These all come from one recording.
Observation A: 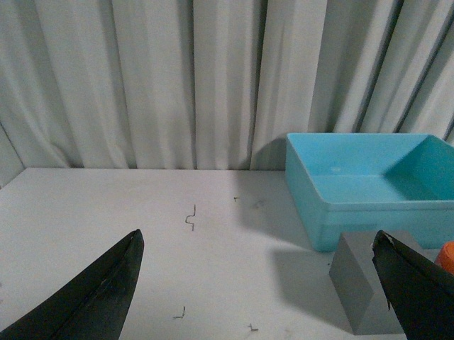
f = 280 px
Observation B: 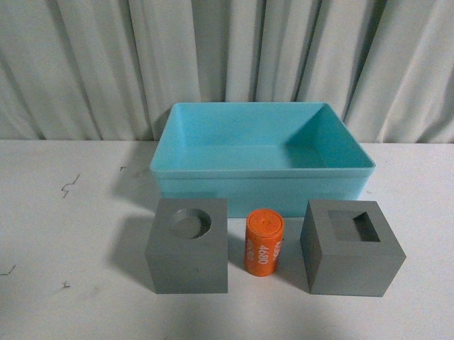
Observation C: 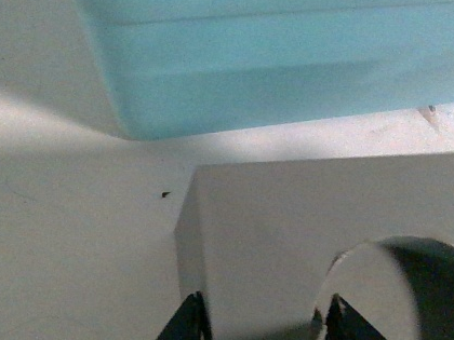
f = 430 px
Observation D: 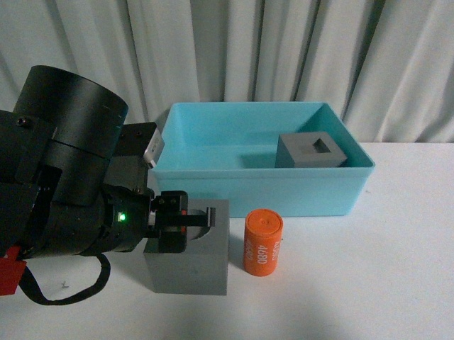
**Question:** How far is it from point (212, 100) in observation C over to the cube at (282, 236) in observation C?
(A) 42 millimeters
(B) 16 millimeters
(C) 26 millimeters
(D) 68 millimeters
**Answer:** D

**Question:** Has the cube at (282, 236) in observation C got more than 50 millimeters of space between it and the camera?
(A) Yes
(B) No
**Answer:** A

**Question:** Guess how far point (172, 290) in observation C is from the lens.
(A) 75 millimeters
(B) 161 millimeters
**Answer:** B

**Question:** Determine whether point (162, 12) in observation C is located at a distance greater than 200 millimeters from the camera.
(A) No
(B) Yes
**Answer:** A

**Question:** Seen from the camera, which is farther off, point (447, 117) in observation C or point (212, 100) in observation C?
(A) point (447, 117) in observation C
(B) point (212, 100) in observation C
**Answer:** A

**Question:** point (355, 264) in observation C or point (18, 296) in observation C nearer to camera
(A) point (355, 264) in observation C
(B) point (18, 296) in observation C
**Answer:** A

